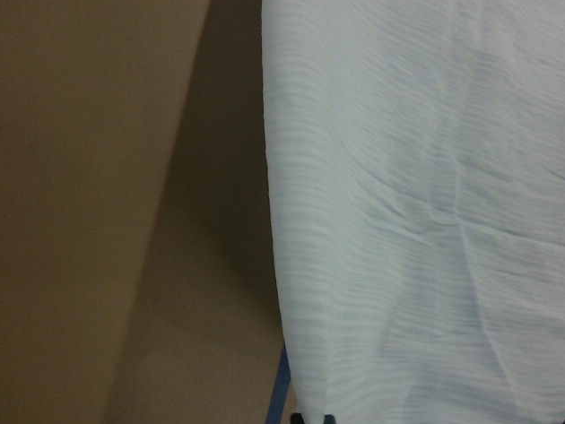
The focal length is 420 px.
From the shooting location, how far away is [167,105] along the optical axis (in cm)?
28.1

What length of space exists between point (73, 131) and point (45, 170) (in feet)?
0.10

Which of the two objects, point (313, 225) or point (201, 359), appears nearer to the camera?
point (313, 225)

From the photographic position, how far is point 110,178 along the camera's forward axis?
0.884 ft

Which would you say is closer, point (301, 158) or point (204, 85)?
point (301, 158)

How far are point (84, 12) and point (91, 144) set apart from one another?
0.09 meters

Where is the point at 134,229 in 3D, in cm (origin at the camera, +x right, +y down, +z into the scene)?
(-9.6, 1.1, 27.0)

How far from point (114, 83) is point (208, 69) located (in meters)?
0.06

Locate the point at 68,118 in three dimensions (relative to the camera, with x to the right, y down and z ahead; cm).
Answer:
(-13.6, -5.9, 26.5)

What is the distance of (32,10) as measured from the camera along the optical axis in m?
0.26

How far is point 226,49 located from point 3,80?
14.1cm

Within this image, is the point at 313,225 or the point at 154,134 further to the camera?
the point at 154,134

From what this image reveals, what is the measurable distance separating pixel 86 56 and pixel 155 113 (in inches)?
2.15

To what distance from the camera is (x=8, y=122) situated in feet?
0.84

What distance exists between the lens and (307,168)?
26.1 cm

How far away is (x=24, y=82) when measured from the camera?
0.26m

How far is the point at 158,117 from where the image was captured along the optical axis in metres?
0.28

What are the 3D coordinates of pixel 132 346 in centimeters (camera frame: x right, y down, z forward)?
(-9.5, 8.5, 26.4)

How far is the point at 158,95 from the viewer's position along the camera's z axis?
281mm

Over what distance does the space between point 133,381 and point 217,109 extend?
0.19m

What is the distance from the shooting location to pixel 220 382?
27.9 centimetres
